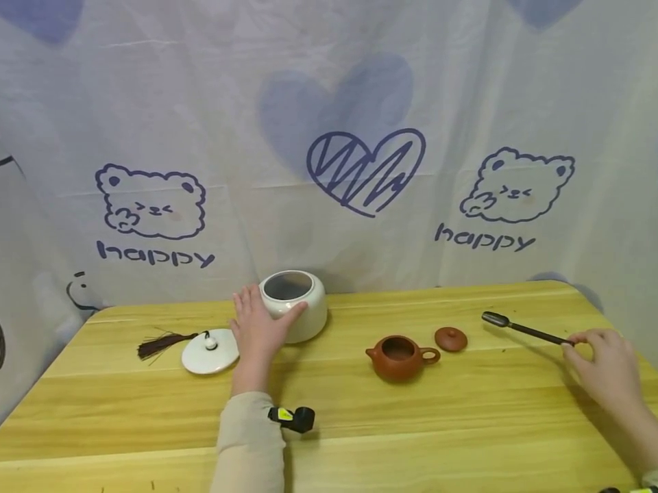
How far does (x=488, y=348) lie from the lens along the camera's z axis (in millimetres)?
588

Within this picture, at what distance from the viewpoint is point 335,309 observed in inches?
27.40

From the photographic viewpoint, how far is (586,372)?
0.441 metres

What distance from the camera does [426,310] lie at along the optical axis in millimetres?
678

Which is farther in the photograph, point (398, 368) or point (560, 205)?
point (560, 205)

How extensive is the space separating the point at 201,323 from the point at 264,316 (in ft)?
0.683

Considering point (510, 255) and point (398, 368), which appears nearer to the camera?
point (398, 368)

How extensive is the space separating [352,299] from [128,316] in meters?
0.458

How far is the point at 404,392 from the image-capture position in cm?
52.3

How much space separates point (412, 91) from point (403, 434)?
53.0cm

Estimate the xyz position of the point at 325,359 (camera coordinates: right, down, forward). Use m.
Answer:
(-0.005, 0.212, 0.585)

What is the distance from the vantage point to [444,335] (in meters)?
0.599

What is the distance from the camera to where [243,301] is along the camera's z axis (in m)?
0.591

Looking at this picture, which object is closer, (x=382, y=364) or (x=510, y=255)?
(x=382, y=364)

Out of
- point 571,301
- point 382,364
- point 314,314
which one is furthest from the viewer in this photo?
point 571,301

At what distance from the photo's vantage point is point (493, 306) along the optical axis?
680mm

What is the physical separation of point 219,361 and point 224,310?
0.442 feet

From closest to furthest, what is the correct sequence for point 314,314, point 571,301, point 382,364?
point 382,364 → point 314,314 → point 571,301

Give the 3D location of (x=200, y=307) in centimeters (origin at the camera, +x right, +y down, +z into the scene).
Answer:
(-26.4, 13.9, 72.2)

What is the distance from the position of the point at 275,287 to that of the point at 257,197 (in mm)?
208

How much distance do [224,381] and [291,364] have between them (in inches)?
4.43

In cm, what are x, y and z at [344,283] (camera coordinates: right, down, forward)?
(3.2, 8.5, 71.4)

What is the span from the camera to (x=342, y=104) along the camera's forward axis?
0.484 m
